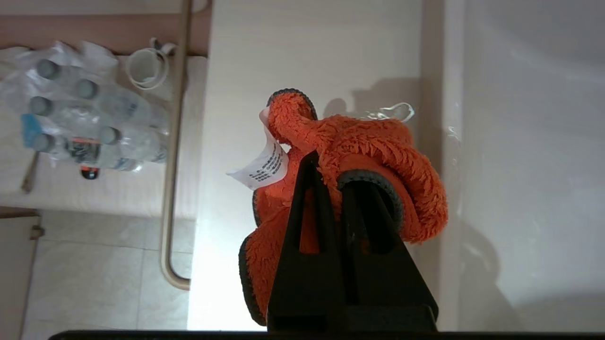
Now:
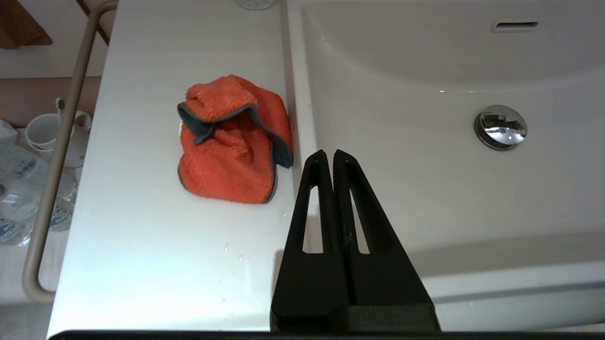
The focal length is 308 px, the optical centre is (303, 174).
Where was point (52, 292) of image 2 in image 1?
[185, 279]
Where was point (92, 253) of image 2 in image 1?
[217, 259]
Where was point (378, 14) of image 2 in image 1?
out of view
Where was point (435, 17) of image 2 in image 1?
out of view
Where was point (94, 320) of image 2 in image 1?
[223, 319]
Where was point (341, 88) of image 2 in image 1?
[483, 83]
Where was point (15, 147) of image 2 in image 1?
[123, 89]
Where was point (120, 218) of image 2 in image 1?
[238, 229]
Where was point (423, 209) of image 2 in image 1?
[554, 247]
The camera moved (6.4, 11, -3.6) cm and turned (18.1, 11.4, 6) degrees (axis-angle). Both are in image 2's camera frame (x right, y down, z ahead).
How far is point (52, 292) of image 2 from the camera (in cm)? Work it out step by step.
Same point in image 1: (185, 279)
Lens distortion: small
Without the rotation = (185, 279) rotated by (-18.1, -11.4, -6) degrees = (95, 449)
Shift in y = 449 - 292 = 157 px
Pixels from centre = 449 - 174 = 275 px
Depth = (focal length * move down - pixels from centre * move ahead) / shift = (308 * 11 - 275 * (-3.6)) / 157 = (3388 - (-990)) / 157 = 4378 / 157 = 27.9 cm
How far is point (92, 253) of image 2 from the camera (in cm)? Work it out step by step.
Same point in image 1: (217, 259)
Lens distortion: small
Without the rotation = (217, 259) rotated by (-18.1, -11.4, -6) degrees = (142, 407)
Shift in y = 407 - 253 = 154 px
Pixels from centre = 407 - 174 = 233 px
Depth = (focal length * move down - pixels from centre * move ahead) / shift = (308 * 11 - 233 * (-3.6)) / 154 = (3388 - (-838.8)) / 154 = 4226.8 / 154 = 27.4 cm
